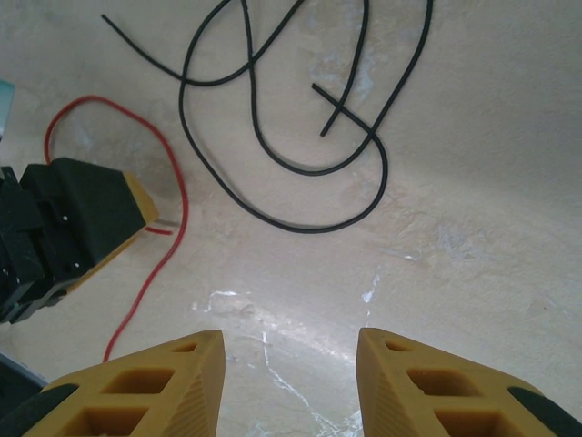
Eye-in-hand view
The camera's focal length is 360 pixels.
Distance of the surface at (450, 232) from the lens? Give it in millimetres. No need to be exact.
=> 206 millimeters
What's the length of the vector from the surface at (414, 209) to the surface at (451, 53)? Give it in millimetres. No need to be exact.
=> 91 millimeters
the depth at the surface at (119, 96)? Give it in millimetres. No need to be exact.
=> 275 millimeters
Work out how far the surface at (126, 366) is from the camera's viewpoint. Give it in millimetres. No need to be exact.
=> 72 millimeters
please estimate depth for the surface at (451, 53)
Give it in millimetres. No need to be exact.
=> 201 millimeters
